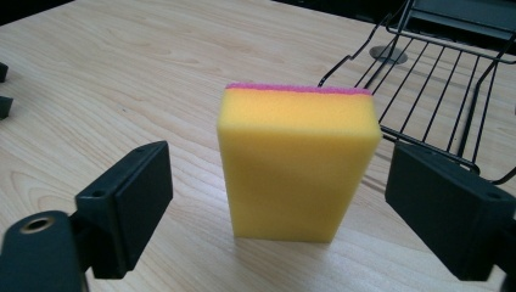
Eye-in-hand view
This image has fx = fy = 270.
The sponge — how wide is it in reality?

Roughly 67 mm

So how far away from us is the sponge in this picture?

Roughly 123 mm

